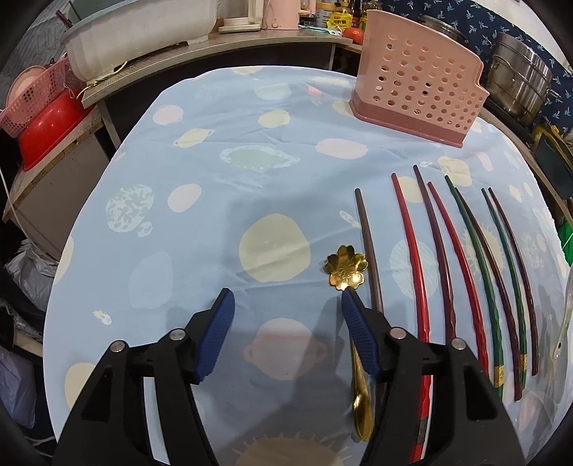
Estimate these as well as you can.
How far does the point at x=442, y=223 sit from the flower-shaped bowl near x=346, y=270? around 11.1 cm
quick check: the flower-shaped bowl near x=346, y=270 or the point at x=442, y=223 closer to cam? the flower-shaped bowl near x=346, y=270
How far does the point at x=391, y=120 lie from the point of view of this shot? around 23.0 cm
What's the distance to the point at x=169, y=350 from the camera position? around 6.4 cm
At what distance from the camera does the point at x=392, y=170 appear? around 18.8 cm
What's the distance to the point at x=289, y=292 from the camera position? around 12.6 cm
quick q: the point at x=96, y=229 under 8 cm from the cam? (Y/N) N
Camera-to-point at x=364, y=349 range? around 7.8 cm
